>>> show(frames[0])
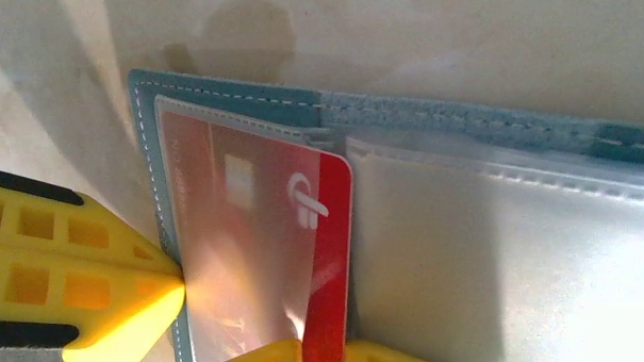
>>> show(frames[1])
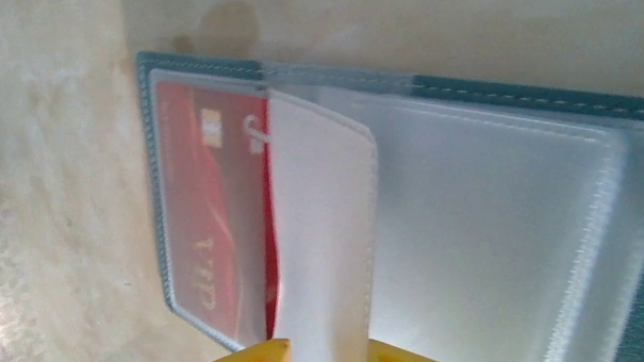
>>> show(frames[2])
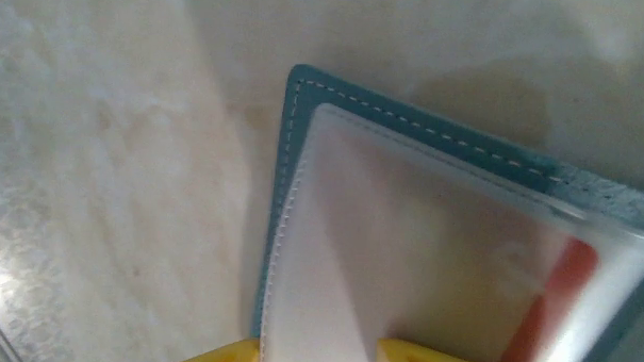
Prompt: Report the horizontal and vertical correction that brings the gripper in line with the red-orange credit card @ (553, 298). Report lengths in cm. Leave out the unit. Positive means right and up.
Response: (3.9, 2.7)

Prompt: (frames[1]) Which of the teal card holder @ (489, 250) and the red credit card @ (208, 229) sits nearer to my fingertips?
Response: teal card holder

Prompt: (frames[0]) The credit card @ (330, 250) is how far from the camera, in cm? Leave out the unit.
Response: 8.1

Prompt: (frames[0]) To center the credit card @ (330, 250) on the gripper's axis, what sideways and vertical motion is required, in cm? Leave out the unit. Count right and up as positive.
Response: (0.1, 2.8)

